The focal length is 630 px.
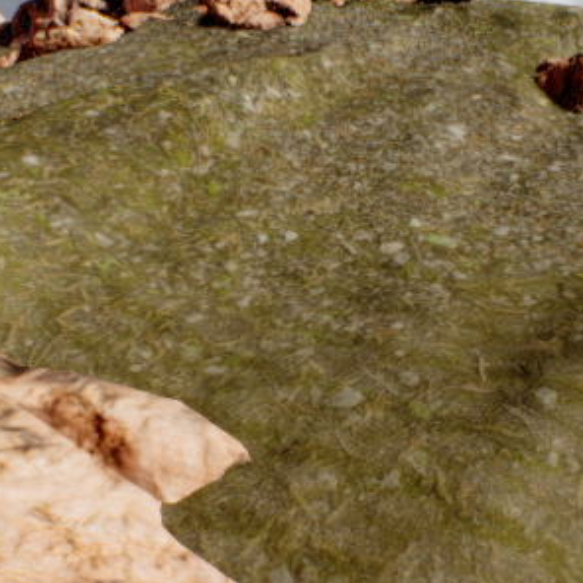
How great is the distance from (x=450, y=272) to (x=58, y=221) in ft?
63.0

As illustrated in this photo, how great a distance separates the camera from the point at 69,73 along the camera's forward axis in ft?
216

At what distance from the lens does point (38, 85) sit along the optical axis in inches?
2518

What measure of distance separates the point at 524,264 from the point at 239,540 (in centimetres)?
2002

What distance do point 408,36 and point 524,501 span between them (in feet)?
200

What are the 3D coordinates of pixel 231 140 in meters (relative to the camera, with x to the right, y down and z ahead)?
(-3.70, -9.84, 42.42)

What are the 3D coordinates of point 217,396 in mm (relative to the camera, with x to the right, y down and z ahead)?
(-2484, 3730, 22564)

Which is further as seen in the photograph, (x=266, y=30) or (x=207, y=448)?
(x=266, y=30)

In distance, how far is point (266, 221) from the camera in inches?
1418

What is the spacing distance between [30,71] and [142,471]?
5941cm

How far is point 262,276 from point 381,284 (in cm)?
581

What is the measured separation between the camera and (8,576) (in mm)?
12469

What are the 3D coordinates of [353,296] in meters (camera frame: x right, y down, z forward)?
(2.94, 0.24, 28.58)

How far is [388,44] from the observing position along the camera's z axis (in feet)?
212

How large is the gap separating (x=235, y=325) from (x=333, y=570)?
1400 centimetres

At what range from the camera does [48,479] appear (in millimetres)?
17016

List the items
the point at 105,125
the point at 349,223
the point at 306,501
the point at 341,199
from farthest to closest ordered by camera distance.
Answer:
1. the point at 105,125
2. the point at 341,199
3. the point at 349,223
4. the point at 306,501

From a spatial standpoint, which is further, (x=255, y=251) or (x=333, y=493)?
(x=255, y=251)

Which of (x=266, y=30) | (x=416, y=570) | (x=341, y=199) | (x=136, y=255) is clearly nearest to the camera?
(x=416, y=570)

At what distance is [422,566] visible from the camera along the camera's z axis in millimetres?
14314

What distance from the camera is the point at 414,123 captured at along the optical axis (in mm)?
47359

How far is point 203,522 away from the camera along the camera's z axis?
16809 millimetres

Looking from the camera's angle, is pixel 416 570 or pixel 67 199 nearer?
pixel 416 570
